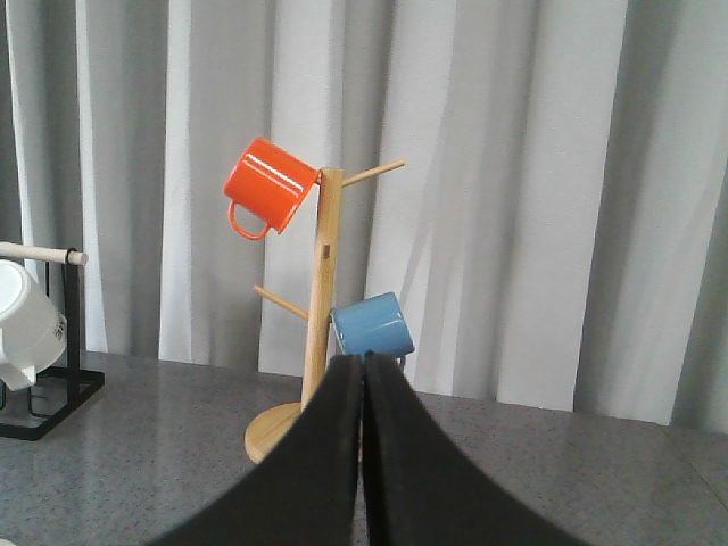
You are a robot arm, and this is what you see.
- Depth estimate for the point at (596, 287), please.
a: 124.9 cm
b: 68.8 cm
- b
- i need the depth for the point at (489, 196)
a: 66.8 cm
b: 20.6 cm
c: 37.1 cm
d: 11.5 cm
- a
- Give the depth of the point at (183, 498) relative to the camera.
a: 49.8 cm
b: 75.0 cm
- a
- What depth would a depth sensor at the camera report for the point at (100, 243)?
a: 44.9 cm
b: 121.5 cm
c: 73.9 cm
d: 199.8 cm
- c
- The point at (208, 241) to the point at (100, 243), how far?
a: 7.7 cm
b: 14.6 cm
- b
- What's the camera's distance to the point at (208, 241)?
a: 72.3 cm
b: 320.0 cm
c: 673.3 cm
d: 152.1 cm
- a
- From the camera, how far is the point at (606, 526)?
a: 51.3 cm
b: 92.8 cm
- a
